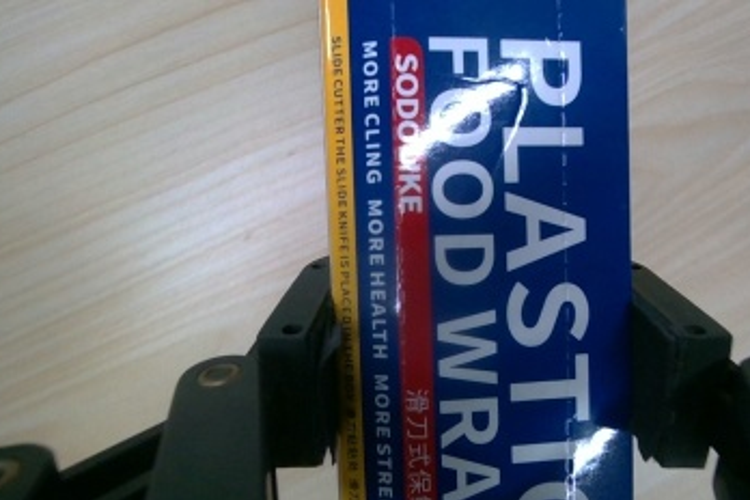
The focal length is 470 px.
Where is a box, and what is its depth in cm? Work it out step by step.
Pixel: (477, 87)
Edges: (333, 260), (628, 254)
Apparent size = √((628 - 333)² + (260 - 254)²) = 295 px
True size ≈ 5.3 cm
Depth = focal length · true size / apparent size = 470 · 5.3 / 295 = 8.4 cm
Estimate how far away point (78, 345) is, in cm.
17.7
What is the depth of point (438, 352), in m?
0.083
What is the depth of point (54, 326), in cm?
17.6
